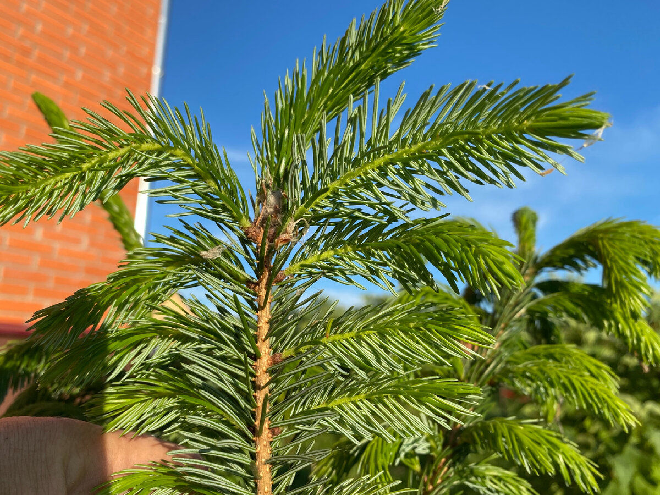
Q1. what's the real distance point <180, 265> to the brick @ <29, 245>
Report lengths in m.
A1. About 2.20m, straight-line.

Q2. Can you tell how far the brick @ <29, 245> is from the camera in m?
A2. 3.29m.

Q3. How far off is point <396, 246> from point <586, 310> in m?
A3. Just about 0.90m.

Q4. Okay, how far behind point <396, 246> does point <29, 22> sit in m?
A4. Roughly 1.97m.

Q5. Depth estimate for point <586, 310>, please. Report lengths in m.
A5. About 2.00m.

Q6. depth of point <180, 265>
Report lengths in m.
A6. Estimated at 1.45m.

